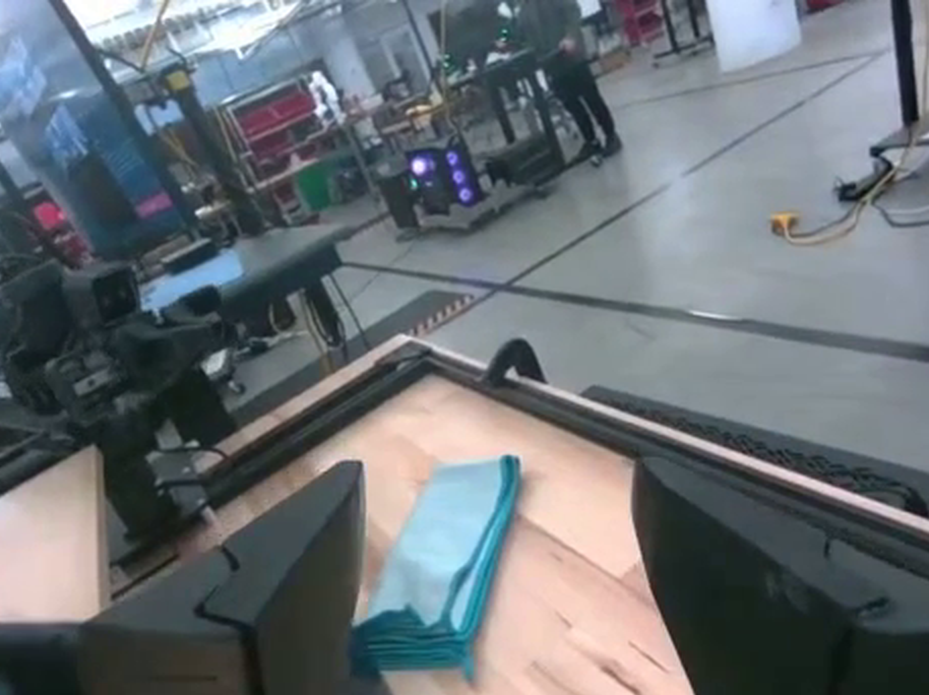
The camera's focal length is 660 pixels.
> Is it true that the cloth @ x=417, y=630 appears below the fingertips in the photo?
yes
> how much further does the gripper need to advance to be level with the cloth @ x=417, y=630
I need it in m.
~0.255 m
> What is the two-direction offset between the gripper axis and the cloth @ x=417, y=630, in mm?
22 mm left, 261 mm down
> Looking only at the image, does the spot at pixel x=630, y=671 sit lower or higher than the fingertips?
lower
